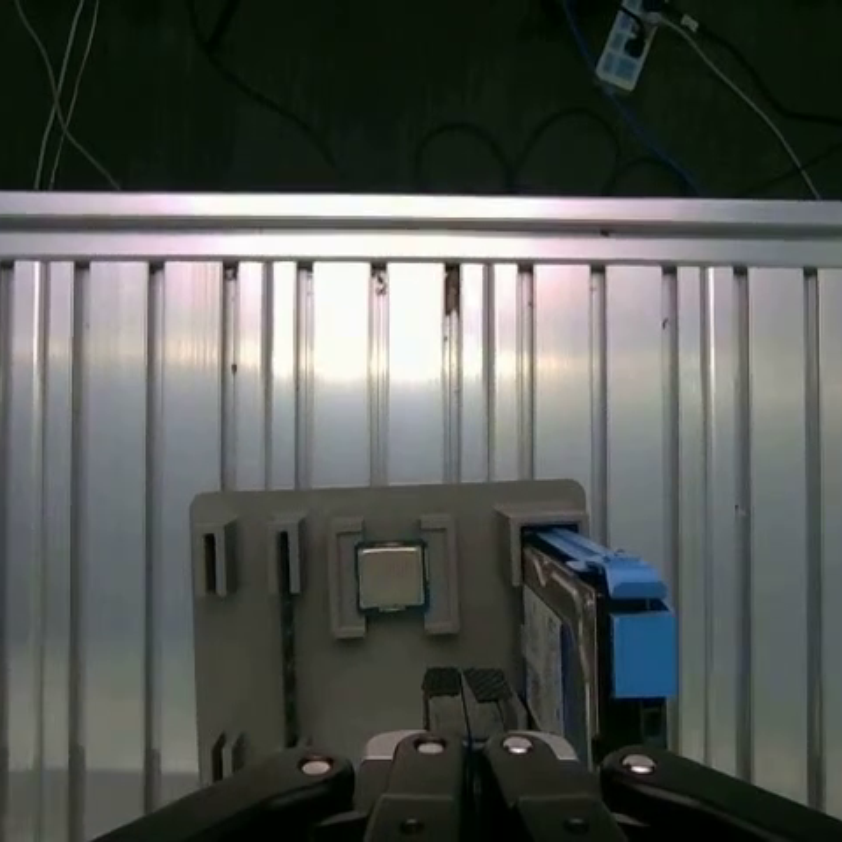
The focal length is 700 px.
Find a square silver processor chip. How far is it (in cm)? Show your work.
Position in the image: (390, 569)
Endpoints: (356, 577), (425, 577)
Apparent size = 425 − 356 = 69 px
Real size ≈ 3.5 cm
Depth = focal length × real size / apparent size = 700 × 3.5 / 69 = 35.5 cm
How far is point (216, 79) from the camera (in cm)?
122.1
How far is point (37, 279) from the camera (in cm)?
37.0
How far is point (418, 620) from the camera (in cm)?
36.2
